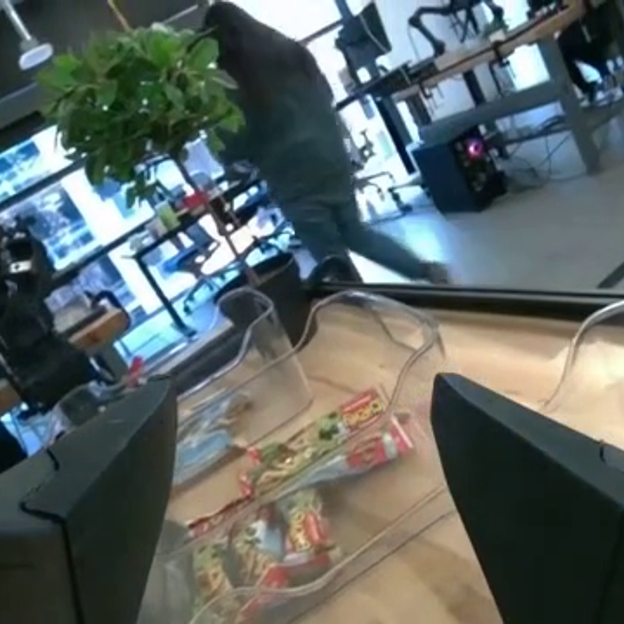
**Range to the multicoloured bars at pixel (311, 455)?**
427 mm.

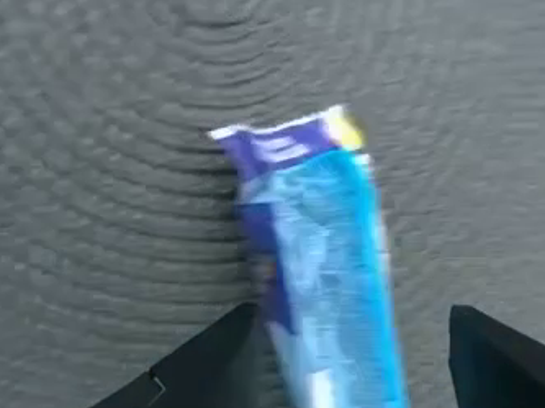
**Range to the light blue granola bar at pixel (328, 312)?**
120 mm.

